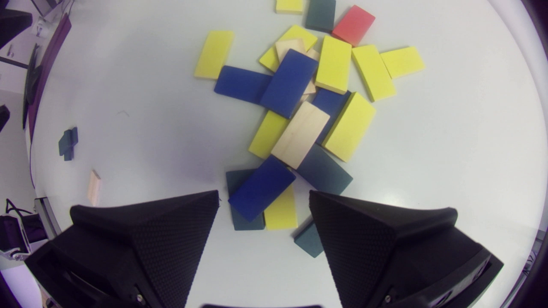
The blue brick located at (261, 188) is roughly 2.1 cm across.
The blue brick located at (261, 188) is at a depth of 11.9 cm.
